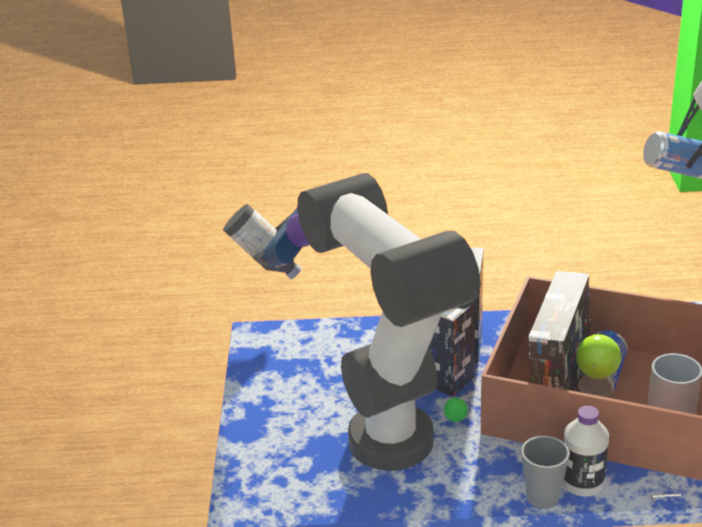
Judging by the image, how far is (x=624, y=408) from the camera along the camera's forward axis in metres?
1.79

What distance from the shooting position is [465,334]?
6.465 ft

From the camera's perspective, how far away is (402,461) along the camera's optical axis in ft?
6.06

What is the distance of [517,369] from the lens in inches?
81.03

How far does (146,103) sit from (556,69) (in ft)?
5.68

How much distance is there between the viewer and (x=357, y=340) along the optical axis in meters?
2.16

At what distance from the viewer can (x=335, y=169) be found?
14.223ft

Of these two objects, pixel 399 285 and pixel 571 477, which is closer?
pixel 399 285

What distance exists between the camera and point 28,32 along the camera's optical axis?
5643mm

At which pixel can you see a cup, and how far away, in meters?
(544, 470), 1.721 meters

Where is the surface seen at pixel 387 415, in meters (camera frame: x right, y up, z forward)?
(0.056, -0.235, 1.832)

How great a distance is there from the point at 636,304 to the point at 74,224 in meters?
2.51

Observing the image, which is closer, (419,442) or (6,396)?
(419,442)

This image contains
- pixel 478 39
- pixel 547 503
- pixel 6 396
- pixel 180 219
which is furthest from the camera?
pixel 478 39

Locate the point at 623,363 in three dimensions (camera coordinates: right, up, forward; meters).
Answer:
(0.475, -0.174, 2.059)

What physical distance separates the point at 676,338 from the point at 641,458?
11.65 inches

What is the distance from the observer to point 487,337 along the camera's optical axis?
2145mm

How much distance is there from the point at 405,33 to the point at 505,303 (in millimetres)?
2206

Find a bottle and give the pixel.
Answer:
(586, 453)
